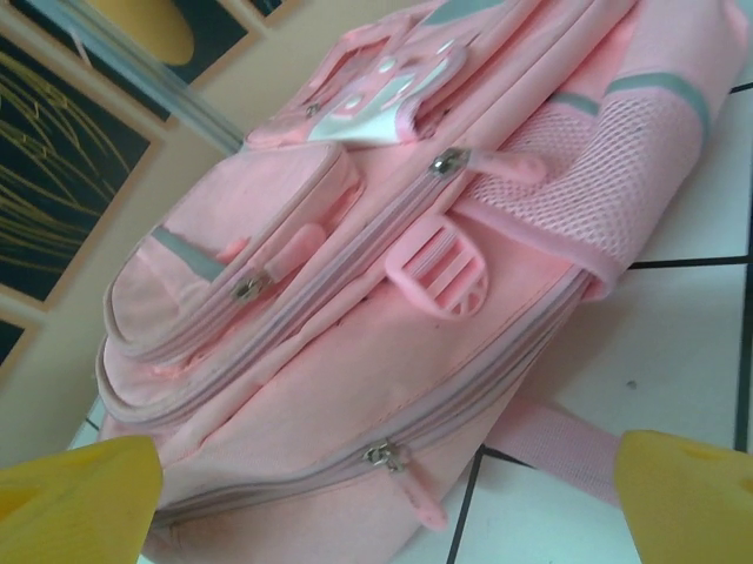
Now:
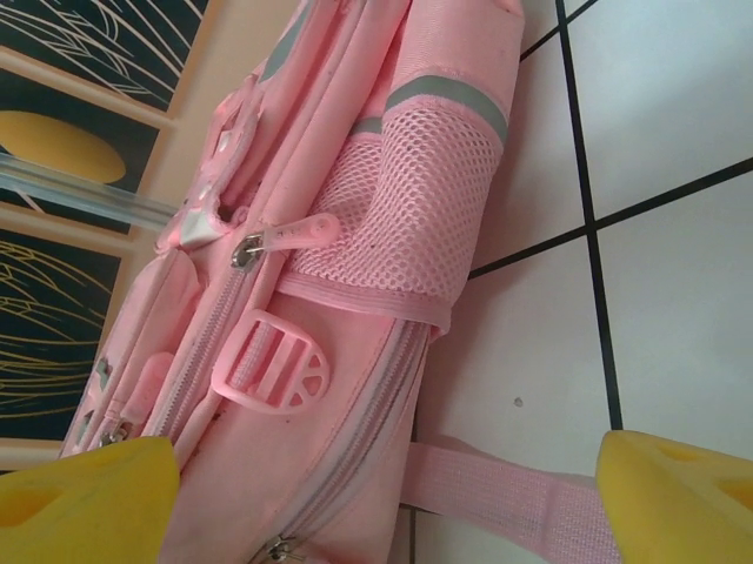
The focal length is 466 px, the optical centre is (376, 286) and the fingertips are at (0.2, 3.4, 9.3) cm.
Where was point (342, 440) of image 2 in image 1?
[486, 358]
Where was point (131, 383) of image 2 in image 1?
[281, 241]
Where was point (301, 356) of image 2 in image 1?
[472, 272]
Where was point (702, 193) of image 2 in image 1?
out of view
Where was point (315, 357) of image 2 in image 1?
[483, 278]
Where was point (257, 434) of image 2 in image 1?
[404, 328]
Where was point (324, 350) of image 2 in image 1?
[489, 275]
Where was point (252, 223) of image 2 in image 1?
[450, 140]
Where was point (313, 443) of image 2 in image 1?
[455, 354]
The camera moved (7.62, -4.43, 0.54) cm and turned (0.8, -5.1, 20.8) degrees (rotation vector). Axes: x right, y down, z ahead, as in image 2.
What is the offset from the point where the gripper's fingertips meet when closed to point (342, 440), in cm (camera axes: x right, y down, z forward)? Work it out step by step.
In image 1: (486, 358)
Lens distortion: small
With the camera's turn undone = (486, 358) rotated by (-0.8, 5.1, -20.8) degrees = (551, 314)
Shift in x = 551 - 342 = 209 px
Pixels from centre = 551 - 376 = 175 px
Depth = (focal length * move right - pixels from centre * move ahead) / shift = (466 * 7.62 - 175 * 0.54) / 209 = (3550.92 - 94.5) / 209 = 3456.42 / 209 = 16.5 cm
Right of the camera = (x - centre x) * depth / focal length = (342 - 376) * 16.5 / 466 = -1.2 cm
Down from the camera = (y - centre y) * depth / focal length = (440 - 286) * 16.5 / 466 = 5.5 cm
Offset = (right, down, depth) - fingertips = (-1.2, 5.5, 16.5) - (0.2, 3.4, 9.3) = (-1.4, 2.1, 7.2) cm
Between the fingers? no
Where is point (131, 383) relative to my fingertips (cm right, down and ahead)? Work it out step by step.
In image 1: (281, 241)
Lens distortion: small
With the camera's turn undone = (281, 241) rotated by (-0.8, 5.1, -20.8) degrees = (314, 277)
Shift in x = 314 - 131 = 183 px
Pixels from centre = 314 - 376 = -62 px
Depth = (focal length * move right - pixels from centre * move ahead) / shift = (466 * 7.62 - (-62) * 0.54) / 183 = (3550.92 - (-33.48)) / 183 = 3584.4 / 183 = 19.6 cm
Right of the camera = (x - centre x) * depth / focal length = (131 - 376) * 19.6 / 466 = -10.3 cm
Down from the camera = (y - centre y) * depth / focal length = (383 - 286) * 19.6 / 466 = 4.1 cm
Offset = (right, down, depth) - fingertips = (-10.3, 4.1, 19.6) - (0.2, 3.4, 9.3) = (-10.5, 0.7, 10.3) cm
Between the fingers? no
